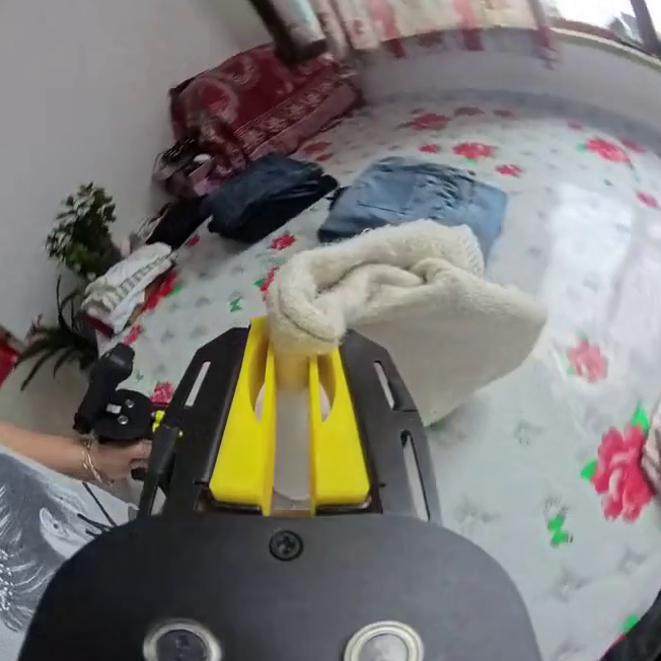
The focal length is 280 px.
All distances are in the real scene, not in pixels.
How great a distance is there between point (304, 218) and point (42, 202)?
5.398ft

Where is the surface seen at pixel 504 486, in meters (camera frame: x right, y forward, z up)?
(0.254, 0.333, -0.213)

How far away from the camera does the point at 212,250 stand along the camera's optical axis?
101.3 cm

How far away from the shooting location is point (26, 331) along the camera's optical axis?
3.812 feet

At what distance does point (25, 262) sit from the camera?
104.6 centimetres

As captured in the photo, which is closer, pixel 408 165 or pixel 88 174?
pixel 408 165

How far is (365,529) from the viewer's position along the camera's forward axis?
49 mm

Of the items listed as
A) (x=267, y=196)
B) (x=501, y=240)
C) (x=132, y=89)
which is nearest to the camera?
(x=501, y=240)

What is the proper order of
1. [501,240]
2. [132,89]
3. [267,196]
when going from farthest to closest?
[132,89], [267,196], [501,240]

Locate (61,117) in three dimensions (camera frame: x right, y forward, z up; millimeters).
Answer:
(-1489, 852, 1279)

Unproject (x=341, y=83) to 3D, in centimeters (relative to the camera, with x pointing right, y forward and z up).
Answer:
(14.5, 141.1, 154.5)

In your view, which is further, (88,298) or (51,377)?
(51,377)

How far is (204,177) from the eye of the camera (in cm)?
125.6

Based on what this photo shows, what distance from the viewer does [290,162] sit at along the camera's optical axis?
2.933 ft

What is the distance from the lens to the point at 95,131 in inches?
41.40

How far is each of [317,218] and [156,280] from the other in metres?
0.673

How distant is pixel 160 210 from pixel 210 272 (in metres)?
1.084

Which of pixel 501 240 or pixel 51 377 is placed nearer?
pixel 501 240

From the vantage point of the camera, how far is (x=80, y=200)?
0.891 meters

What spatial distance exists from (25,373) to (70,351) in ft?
1.320

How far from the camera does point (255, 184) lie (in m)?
0.800

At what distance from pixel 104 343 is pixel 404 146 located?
1486 millimetres

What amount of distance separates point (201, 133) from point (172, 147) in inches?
16.08
